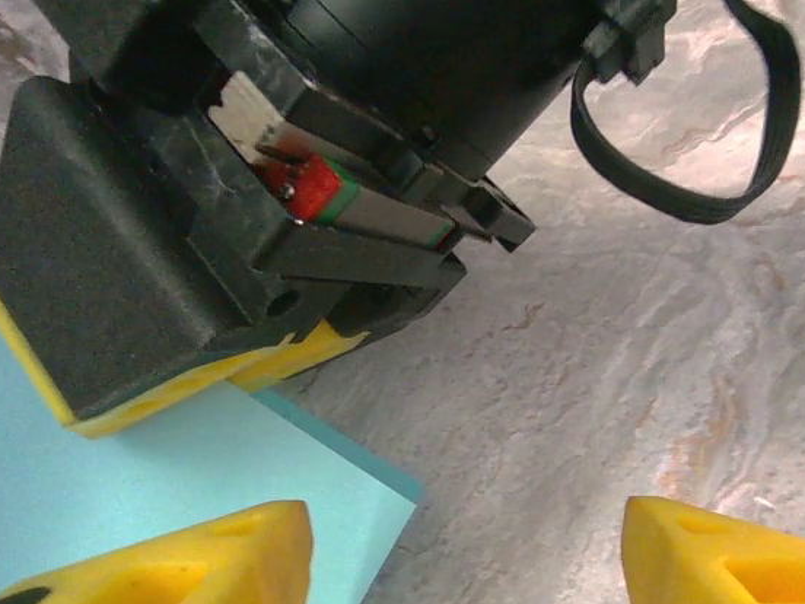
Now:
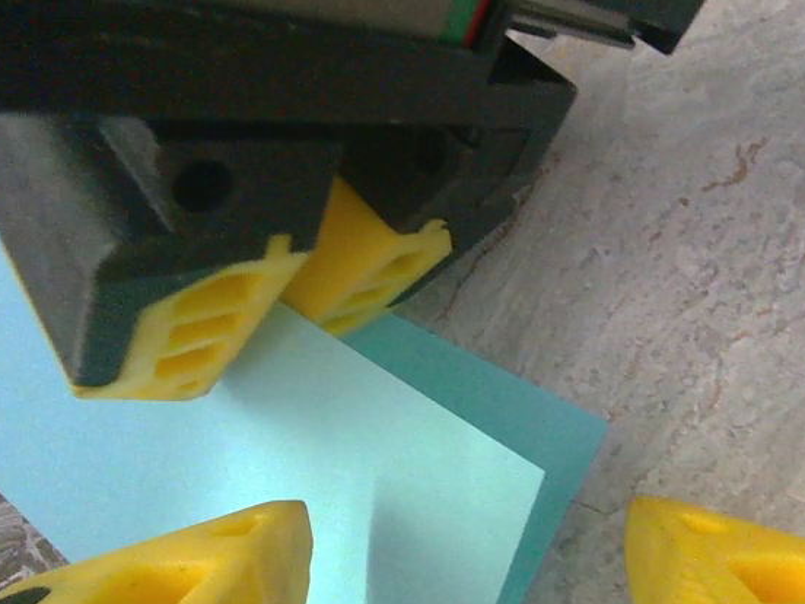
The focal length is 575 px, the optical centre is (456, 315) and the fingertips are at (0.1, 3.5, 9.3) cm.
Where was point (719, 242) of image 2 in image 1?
[509, 366]
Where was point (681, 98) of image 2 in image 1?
[495, 264]
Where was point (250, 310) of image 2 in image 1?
[219, 376]
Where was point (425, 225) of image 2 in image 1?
[358, 334]
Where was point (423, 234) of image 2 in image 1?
[353, 338]
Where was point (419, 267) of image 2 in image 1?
[324, 356]
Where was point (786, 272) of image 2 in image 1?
[546, 392]
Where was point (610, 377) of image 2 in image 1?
[429, 452]
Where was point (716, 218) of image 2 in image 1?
[509, 349]
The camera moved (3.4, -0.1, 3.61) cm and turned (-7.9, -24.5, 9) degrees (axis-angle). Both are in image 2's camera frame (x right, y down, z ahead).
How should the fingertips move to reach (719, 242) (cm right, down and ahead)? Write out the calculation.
In image 1: (509, 366)
Lens distortion: small
With the camera's turn undone = (509, 366) rotated by (7.9, 24.5, -9) degrees = (786, 255)
Parallax in x = 786 − 719 = 67 px
Pixels from centre = 786 − 456 = 330 px
Depth = (focal length × move right − pixels from centre × move ahead) ÷ parallax = (575 × 3.4 − 330 × 3.61) ÷ 67 = (1955 − 1191.3) ÷ 67 = 763.7 ÷ 67 = 11.4 cm
Right of the camera = (x − centre x) × depth ÷ focal length = (719 − 456) × 11.4 ÷ 575 = 5.2 cm
Down from the camera = (y − centre y) × depth ÷ focal length = (242 − 315) × 11.4 ÷ 575 = -1.4 cm
From the fingertips = (right, down, depth) − fingertips = (5.2, -1.4, 11.4) − (0.1, 3.5, 9.3) = (5.1, -4.9, 2.1) cm
Between the fingers? no
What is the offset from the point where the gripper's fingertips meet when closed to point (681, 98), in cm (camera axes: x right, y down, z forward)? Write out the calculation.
In image 1: (495, 264)
Lens distortion: small
With the camera's turn undone = (495, 264) rotated by (7.9, 24.5, -9) degrees = (753, 141)
Parallax in x = 753 − 681 = 72 px
Pixels from centre = 753 − 456 = 297 px
Depth = (focal length × move right − pixels from centre × move ahead) ÷ parallax = (575 × 3.4 − 297 × 3.61) ÷ 72 = (1955 − 1072.17) ÷ 72 = 882.83 ÷ 72 = 12.3 cm
Right of the camera = (x − centre x) × depth ÷ focal length = (681 − 456) × 12.3 ÷ 575 = 4.8 cm
Down from the camera = (y − centre y) × depth ÷ focal length = (98 − 315) × 12.3 ÷ 575 = -4.6 cm
From the fingertips = (right, down, depth) − fingertips = (4.8, -4.6, 12.3) − (0.1, 3.5, 9.3) = (4.7, -8.1, 3.0) cm
Between the fingers? no
